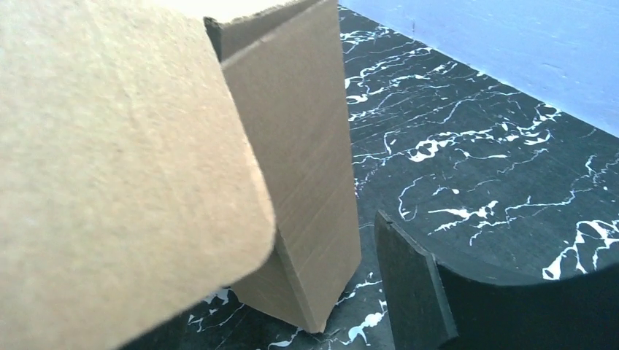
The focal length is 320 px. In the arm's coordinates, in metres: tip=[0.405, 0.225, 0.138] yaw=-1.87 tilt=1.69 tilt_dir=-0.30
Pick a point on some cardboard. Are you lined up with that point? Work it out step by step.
Cardboard: at (285, 68)
Spot straight below the gripper: (293, 215)
Gap right in the picture ≈ 0.003 m
Gap up in the picture ≈ 0.022 m
Picture right, in the arm's axes = (cos(yaw), sin(yaw)) = (cos(-1.87), sin(-1.87)) = (-0.295, -0.956)
Picture up, in the arm's axes = (-sin(yaw), cos(yaw)) = (0.956, -0.295)
Move = gap right · picture right + gap up · picture up = 0.003 · (-0.295, -0.956) + 0.022 · (0.956, -0.295) = (0.020, -0.009) m
Target = tip + move = (0.405, 0.225) + (0.020, -0.009) = (0.425, 0.216) m
Distance to move = √(0.020² + (-0.009)²) = 0.022 m
Lined up (within 0.02 m)? 0.022 ≥ 0.02, so no
